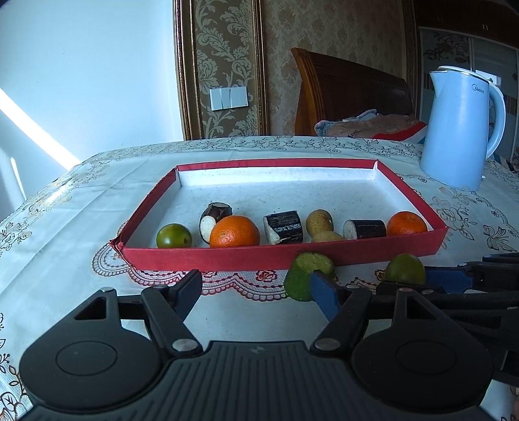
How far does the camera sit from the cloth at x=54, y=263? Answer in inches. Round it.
Roughly 8 inches
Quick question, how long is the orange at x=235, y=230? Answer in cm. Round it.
Roughly 4 centimeters
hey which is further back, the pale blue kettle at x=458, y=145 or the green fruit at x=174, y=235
The pale blue kettle
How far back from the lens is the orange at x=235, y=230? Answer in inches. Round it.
Roughly 8 inches
